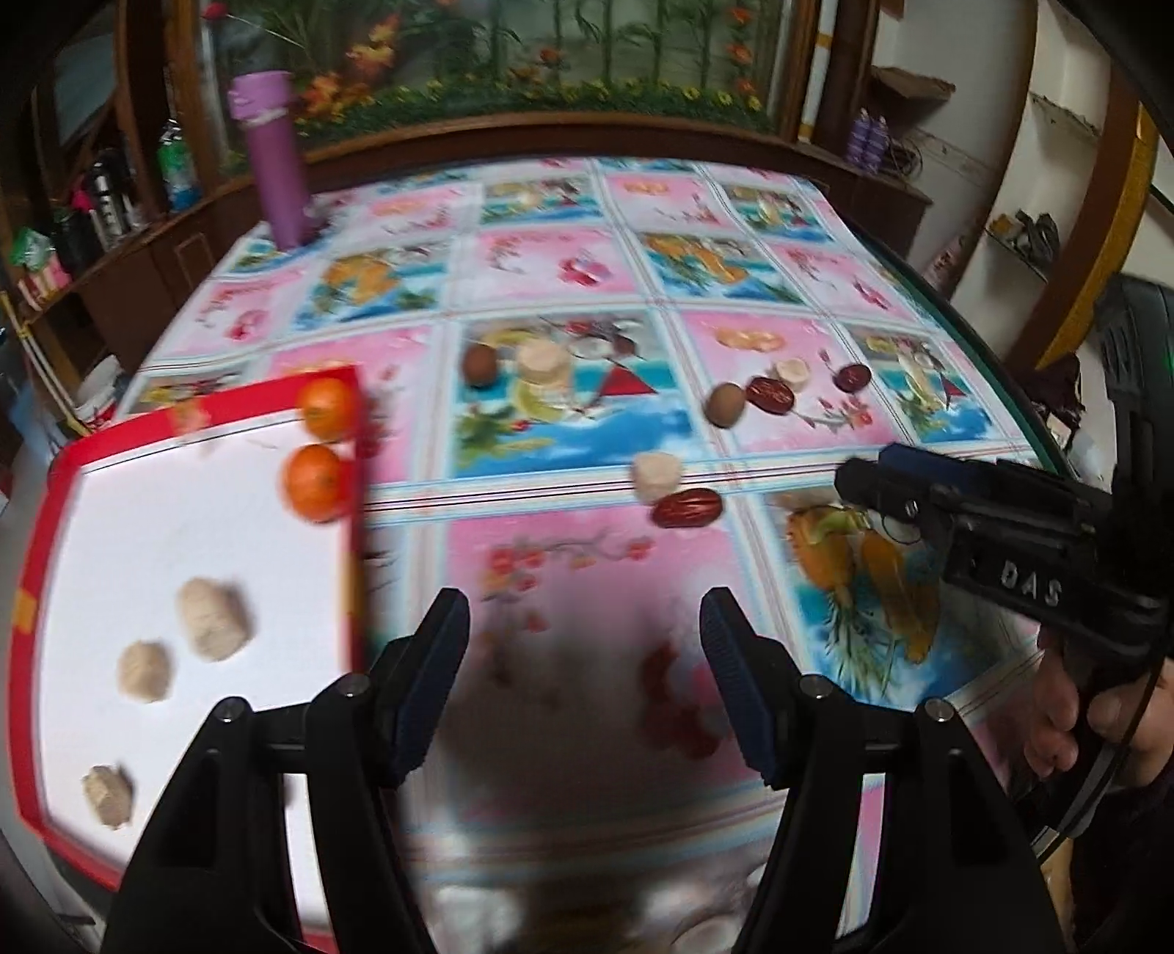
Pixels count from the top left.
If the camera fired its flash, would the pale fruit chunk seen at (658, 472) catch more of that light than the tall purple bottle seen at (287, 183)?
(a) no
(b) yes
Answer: b
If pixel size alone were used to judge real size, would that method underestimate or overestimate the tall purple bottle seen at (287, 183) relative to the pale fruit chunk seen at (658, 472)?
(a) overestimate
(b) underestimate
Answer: b
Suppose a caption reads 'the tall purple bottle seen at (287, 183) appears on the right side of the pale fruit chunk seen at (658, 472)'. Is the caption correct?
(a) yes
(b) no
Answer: b
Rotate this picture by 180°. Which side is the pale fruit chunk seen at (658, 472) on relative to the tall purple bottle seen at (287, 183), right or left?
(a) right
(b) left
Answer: b
